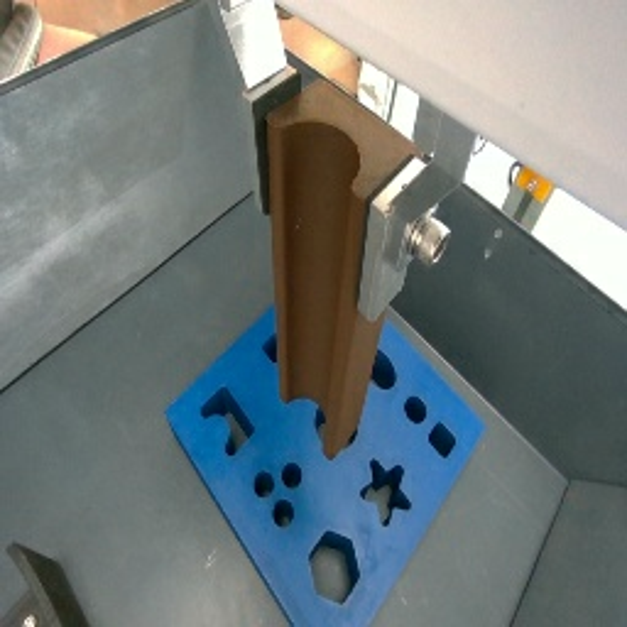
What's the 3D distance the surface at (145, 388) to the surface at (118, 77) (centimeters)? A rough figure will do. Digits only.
30
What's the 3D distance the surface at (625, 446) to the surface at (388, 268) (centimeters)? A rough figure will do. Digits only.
38
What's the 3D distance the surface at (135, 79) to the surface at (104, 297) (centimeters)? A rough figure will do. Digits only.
22
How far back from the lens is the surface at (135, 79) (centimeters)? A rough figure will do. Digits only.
49
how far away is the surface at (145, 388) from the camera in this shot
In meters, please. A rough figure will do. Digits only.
0.44
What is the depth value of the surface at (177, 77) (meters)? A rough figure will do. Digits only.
0.52
